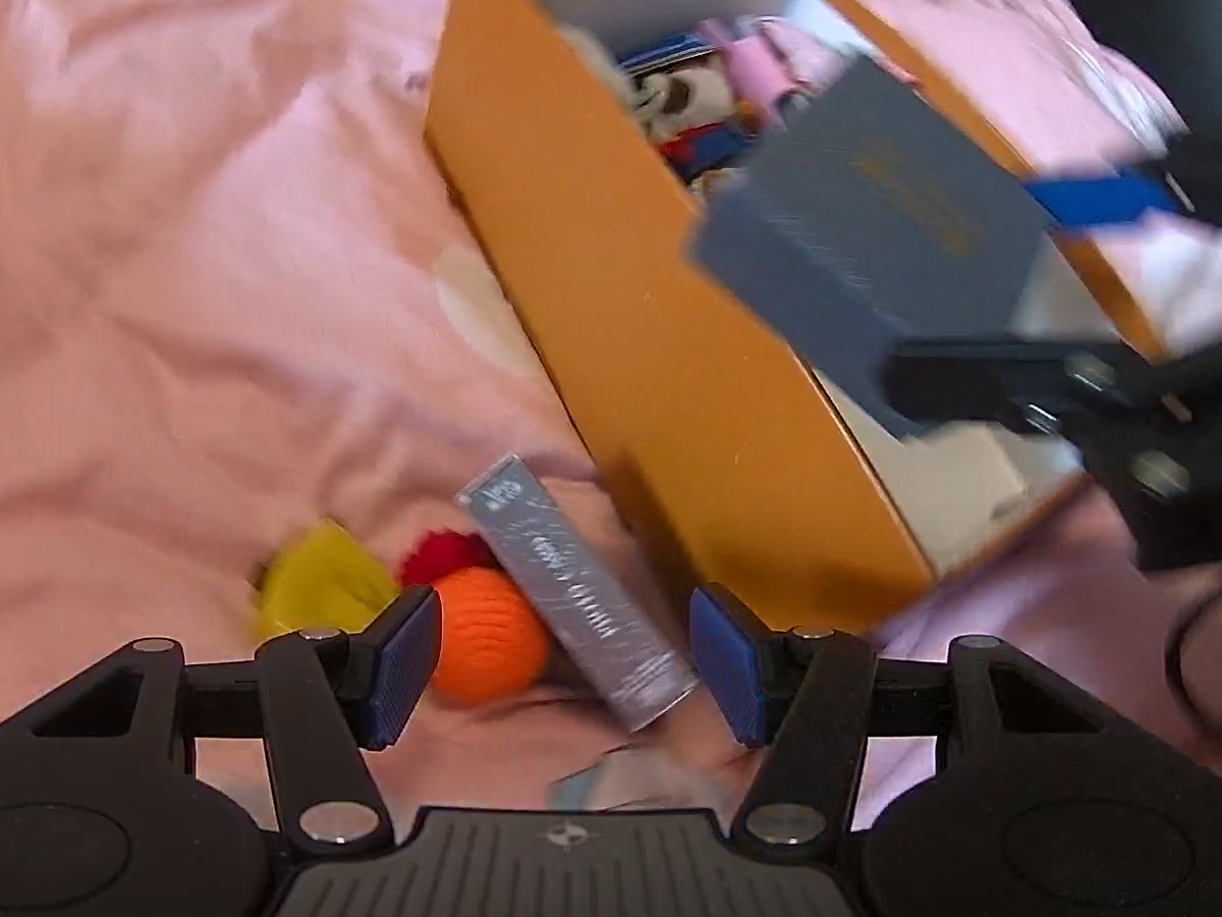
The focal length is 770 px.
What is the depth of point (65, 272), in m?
0.249
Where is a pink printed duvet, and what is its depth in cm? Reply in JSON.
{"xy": [103, 200], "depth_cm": 26.9}
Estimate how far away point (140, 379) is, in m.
0.240
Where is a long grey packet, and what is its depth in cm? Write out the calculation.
Position in the image: (572, 591)
Opposite edges: (477, 478), (669, 711)
Size in the image = sqrt((669 - 477)^2 + (711 - 478)^2) = 302 px
Physical size ≈ 8.7 cm
Depth = focal length * physical size / size in the image = 770 * 8.7 / 302 = 22.2 cm
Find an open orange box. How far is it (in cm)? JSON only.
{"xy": [632, 309], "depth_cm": 23.1}
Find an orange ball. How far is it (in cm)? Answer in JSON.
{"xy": [484, 638], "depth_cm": 21.0}
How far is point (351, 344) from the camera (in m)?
0.259
